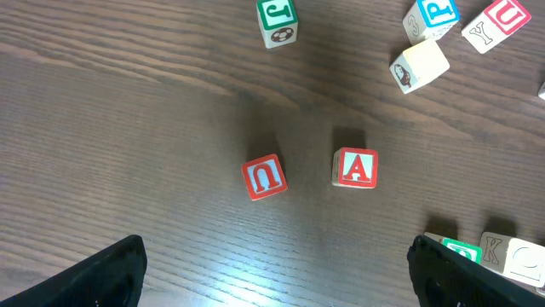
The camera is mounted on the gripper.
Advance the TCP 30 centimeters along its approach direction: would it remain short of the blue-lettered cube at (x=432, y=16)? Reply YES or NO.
NO.
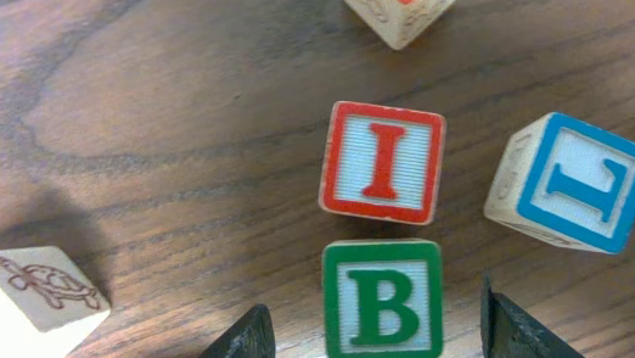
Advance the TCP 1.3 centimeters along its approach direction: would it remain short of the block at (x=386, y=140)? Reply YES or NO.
YES.
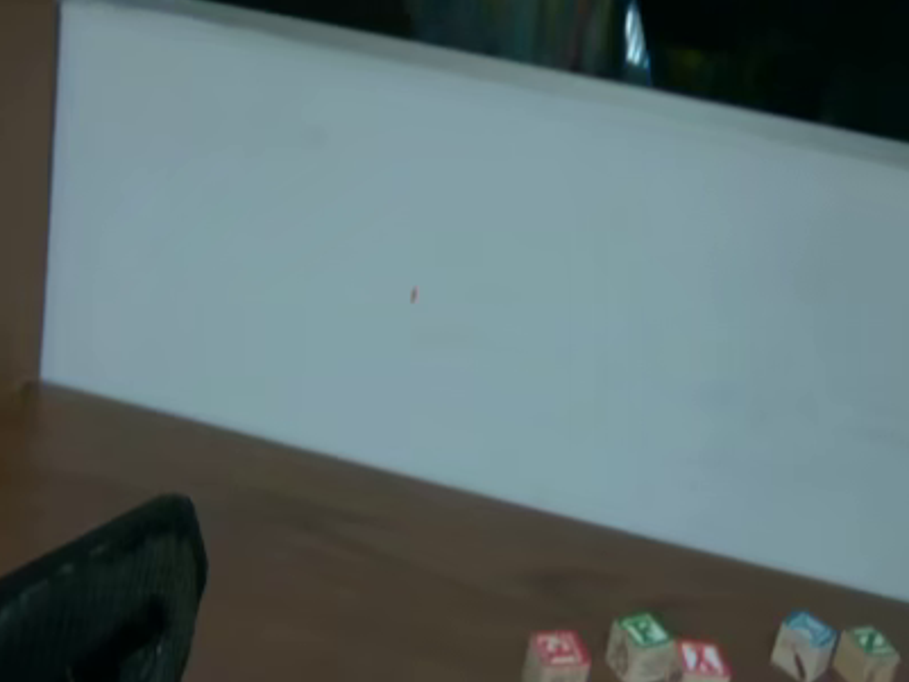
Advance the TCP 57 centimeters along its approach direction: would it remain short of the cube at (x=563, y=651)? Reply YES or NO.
NO.
